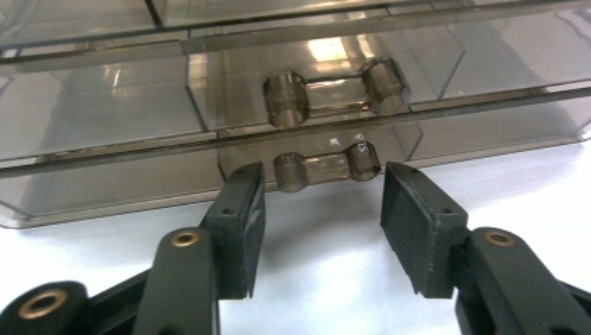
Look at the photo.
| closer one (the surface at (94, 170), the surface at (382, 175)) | The surface at (94, 170) |
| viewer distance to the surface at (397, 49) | 0.07 m |
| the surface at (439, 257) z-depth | 0.07 m |
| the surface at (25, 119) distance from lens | 0.06 m |
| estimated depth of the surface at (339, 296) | 0.10 m |
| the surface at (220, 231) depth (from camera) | 0.07 m |
